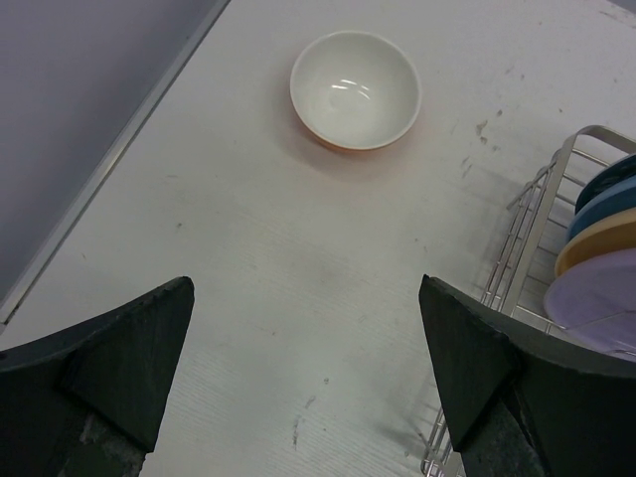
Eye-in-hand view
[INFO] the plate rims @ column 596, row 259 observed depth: 0.250 meters.
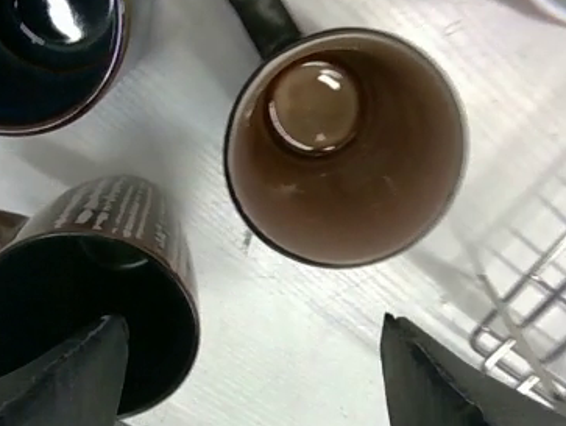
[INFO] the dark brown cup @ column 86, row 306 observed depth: 0.229 meters.
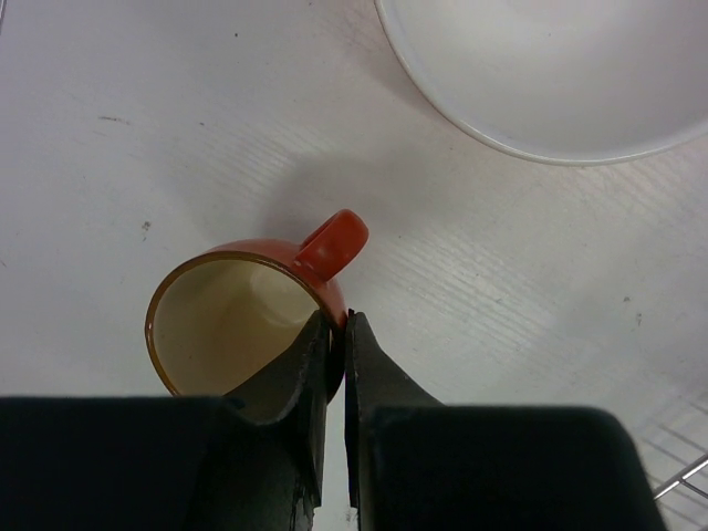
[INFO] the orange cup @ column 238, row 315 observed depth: 0.173 meters.
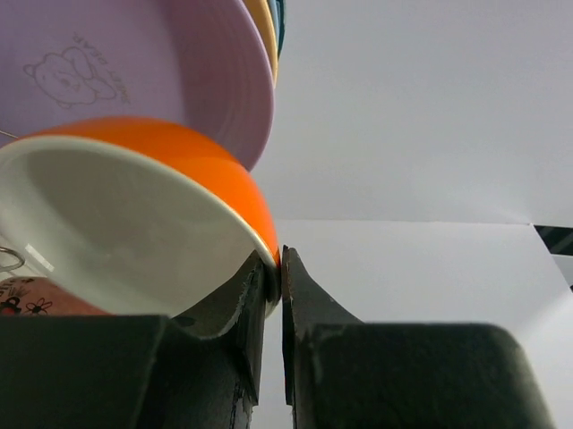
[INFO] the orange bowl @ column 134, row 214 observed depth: 0.163 meters.
